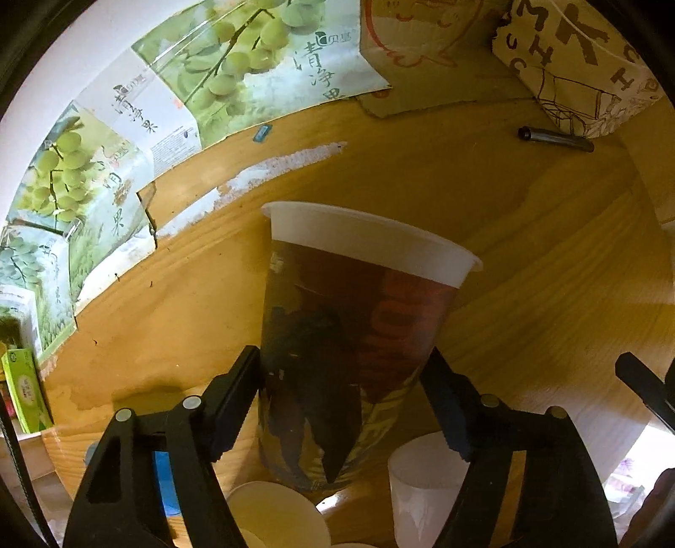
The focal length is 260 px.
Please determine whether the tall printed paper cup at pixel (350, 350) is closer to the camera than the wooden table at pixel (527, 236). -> Yes
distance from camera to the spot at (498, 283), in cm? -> 14.6cm
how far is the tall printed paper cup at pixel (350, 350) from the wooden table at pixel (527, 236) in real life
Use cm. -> 16.0cm
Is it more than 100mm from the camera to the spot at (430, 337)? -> No
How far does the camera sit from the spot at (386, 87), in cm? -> 16.1cm
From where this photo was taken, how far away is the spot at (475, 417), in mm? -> 64mm
